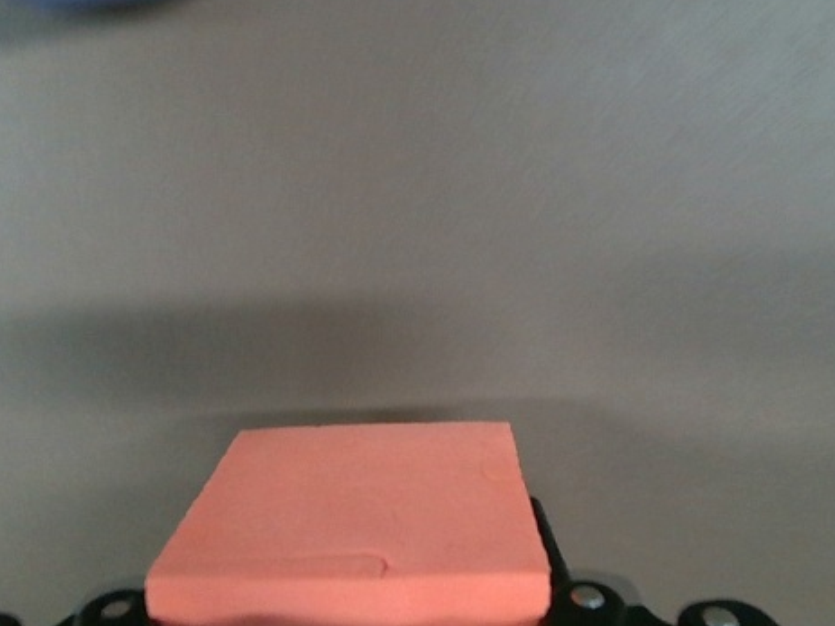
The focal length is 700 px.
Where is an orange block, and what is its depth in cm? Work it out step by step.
Pixel: (348, 561)
Edges: (157, 561), (547, 561)
Span in the image = 547 - 157 = 390 px
Physical span ~ 6.0 cm
Distance from the camera = focal length * physical span / span in the image = 700 * 6.0 / 390 = 10.8 cm
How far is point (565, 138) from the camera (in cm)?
19.3
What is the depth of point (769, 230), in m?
0.191
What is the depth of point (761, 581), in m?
0.203
